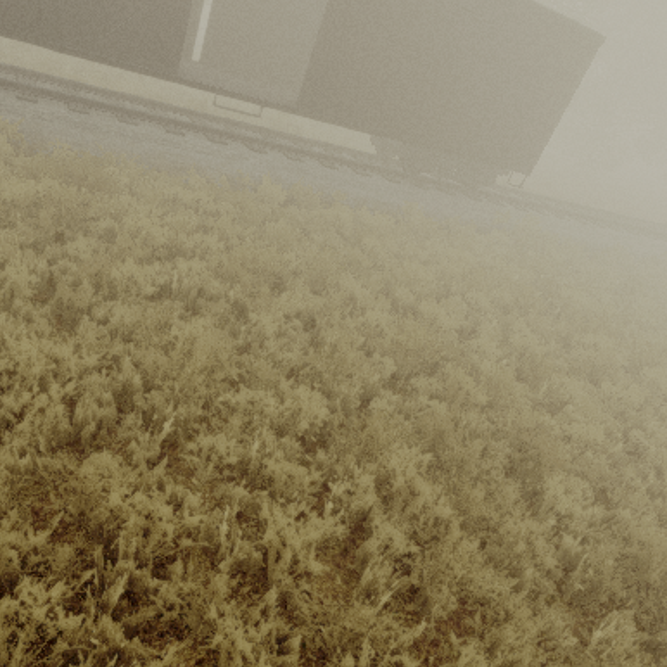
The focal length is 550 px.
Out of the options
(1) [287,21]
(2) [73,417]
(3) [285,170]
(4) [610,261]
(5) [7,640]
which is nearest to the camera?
(5) [7,640]

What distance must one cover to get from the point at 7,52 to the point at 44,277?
13419 mm

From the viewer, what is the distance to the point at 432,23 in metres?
12.9

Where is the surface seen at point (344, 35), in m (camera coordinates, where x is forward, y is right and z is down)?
(12.05, 0.15, -6.35)

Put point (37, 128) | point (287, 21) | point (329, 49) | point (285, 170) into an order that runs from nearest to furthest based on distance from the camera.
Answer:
point (37, 128)
point (329, 49)
point (285, 170)
point (287, 21)

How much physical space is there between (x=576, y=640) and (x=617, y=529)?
5.63ft

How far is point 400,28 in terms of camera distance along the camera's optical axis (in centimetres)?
1257

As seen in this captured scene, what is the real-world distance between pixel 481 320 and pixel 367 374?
457 cm

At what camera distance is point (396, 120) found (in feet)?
45.5

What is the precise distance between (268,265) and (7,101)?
6.52m

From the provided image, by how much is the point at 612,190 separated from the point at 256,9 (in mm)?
29700

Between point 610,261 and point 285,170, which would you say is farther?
point 610,261

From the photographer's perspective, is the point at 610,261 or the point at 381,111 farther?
the point at 610,261

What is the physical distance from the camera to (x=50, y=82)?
471 inches

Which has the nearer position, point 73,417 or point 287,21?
point 73,417

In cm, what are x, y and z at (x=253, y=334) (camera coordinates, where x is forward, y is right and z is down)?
(680, -104, 2)

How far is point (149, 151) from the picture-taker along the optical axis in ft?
35.6

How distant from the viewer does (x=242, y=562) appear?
4070mm

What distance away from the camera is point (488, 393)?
7.63 metres

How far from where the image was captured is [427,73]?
13.6 m

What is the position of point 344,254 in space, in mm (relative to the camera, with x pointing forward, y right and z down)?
(10503, 134, -1460)
